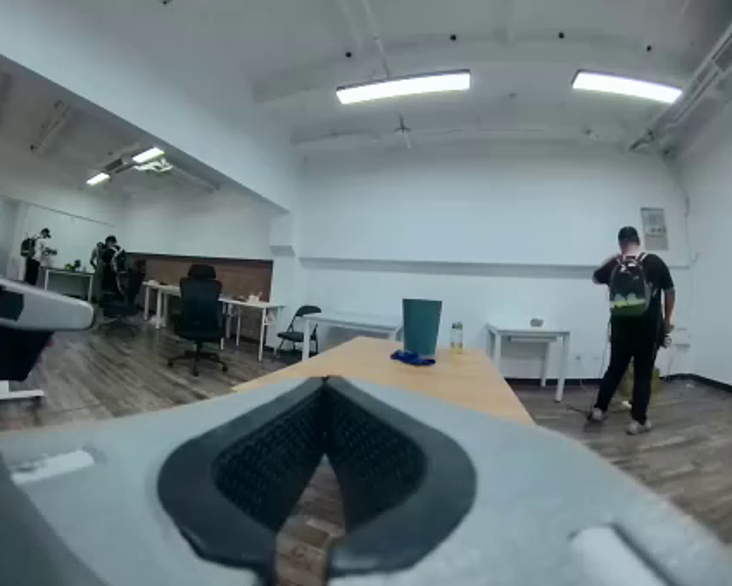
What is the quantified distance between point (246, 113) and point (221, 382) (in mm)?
2916

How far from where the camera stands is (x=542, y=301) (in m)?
2.988

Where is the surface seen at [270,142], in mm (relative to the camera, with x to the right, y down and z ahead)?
(-1181, -1871, 2754)

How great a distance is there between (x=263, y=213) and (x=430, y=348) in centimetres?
351.9

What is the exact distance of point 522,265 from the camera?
2.998 metres

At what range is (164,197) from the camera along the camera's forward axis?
14.315ft

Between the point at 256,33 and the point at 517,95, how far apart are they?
291.6cm

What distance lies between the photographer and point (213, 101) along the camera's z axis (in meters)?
1.809

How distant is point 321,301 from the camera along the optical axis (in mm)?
3703

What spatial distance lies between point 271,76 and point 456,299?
3.491 m

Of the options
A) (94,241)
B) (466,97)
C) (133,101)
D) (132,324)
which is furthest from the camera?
(94,241)

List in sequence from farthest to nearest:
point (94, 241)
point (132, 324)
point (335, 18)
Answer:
point (94, 241), point (132, 324), point (335, 18)

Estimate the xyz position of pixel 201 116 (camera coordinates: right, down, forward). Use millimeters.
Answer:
(-1494, -1585, 1736)

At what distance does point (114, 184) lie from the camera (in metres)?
3.968

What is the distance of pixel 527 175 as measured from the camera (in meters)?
2.907

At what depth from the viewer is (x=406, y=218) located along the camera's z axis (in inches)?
130.16

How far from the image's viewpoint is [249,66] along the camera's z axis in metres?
1.983

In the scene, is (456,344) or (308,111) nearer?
(456,344)

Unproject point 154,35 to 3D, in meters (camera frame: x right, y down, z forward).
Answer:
(-1.644, -1.998, 1.020)

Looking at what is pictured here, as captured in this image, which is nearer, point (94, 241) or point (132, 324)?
point (132, 324)

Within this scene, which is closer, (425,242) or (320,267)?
(425,242)

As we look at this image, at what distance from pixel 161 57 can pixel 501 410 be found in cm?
300.3

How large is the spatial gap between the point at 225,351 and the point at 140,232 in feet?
13.352
